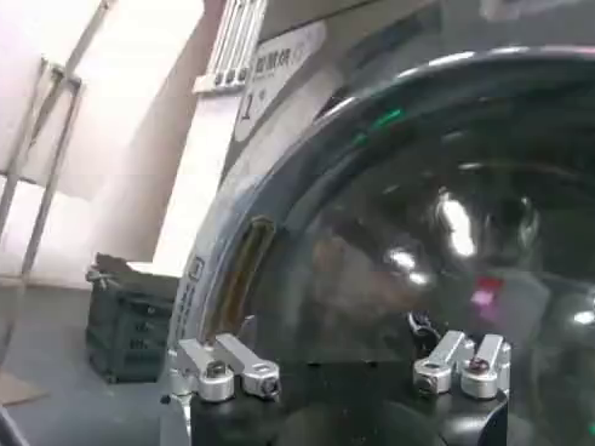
How far off is the spot at (482,184) from the door at (470,244)? (in mm)
46 mm
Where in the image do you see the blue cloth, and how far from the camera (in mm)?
not in the image
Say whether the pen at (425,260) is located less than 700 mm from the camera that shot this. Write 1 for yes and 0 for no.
no pen visible
